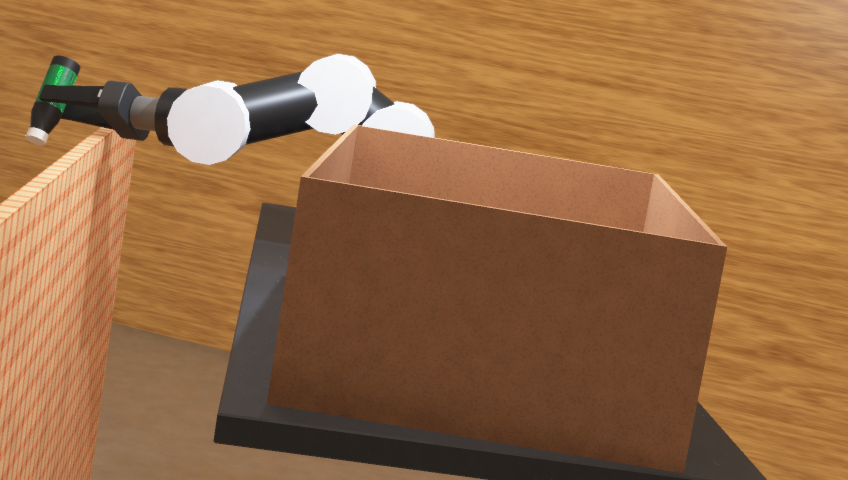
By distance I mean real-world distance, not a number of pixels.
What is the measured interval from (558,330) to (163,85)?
370.5cm

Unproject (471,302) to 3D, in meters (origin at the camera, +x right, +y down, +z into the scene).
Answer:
(0.044, 0.058, 1.505)

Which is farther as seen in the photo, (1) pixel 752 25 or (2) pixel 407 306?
(1) pixel 752 25

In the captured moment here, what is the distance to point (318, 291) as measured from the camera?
1.51 meters

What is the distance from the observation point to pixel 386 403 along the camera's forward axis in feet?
5.00

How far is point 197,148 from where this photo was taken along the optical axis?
2187 mm

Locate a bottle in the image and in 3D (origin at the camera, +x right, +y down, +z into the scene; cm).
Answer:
(51, 110), at (-53.4, -18.5, 230.7)

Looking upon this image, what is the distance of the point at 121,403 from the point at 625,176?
2529 millimetres

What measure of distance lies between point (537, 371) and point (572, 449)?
83 mm

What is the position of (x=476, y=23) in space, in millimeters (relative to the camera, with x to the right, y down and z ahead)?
(153, -630, 4686)

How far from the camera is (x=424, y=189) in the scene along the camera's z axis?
2.09 meters

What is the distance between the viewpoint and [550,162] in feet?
6.82

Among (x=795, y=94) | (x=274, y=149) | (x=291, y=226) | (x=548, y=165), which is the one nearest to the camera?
(x=548, y=165)

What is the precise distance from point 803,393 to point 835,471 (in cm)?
23.2

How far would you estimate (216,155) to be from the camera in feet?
7.18

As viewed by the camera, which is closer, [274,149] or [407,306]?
[407,306]

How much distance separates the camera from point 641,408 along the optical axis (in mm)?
1514

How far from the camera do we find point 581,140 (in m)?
4.62
